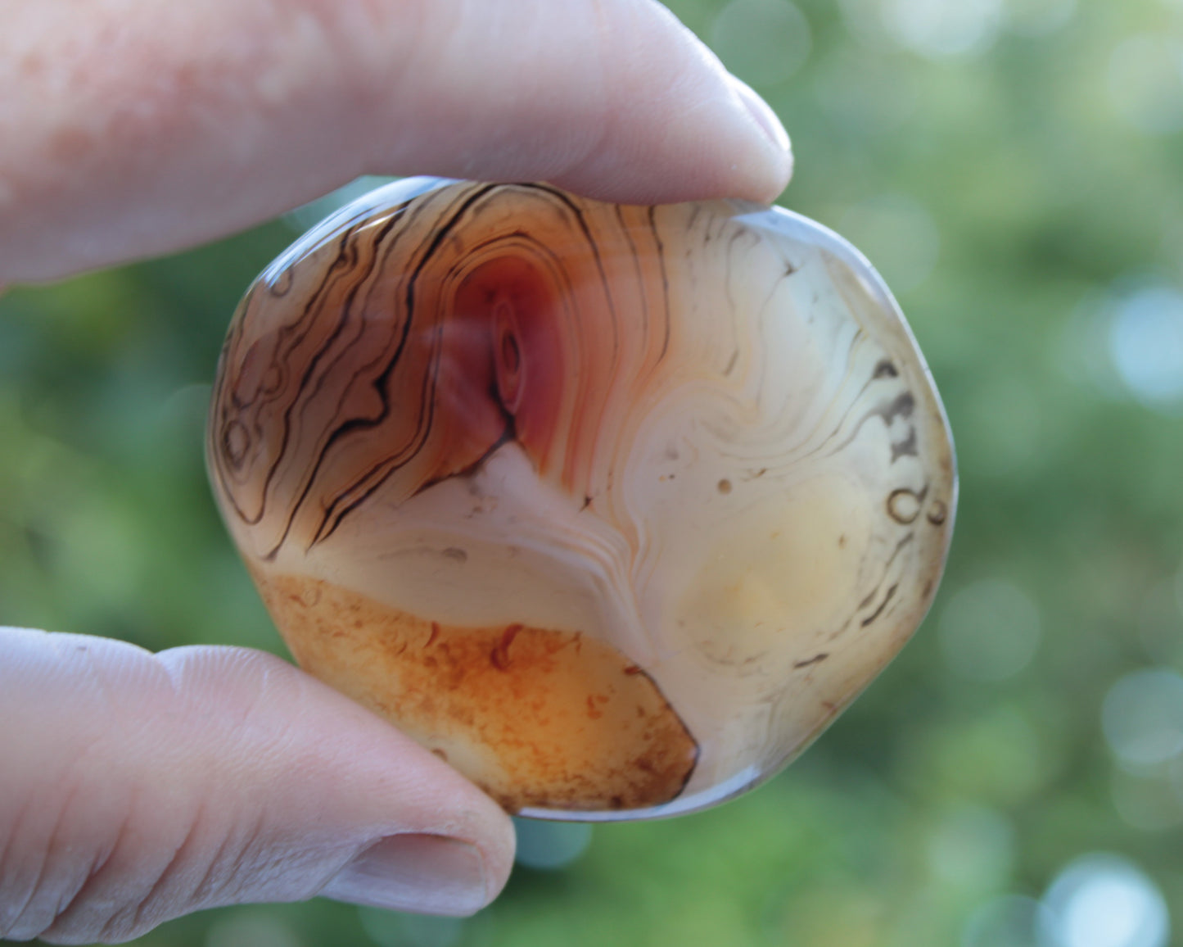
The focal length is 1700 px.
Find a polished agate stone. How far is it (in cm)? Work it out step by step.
Location: (581, 481)
Endpoints: (214, 392), (936, 569)
Apparent size = √((936 - 214)² + (569 - 392)²) = 743 px
True size ≈ 5.0 cm
Depth = focal length · true size / apparent size = 1700 · 5.0 / 743 = 11.4 cm
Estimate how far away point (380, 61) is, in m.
0.100
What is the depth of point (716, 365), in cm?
11.2
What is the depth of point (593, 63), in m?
0.108
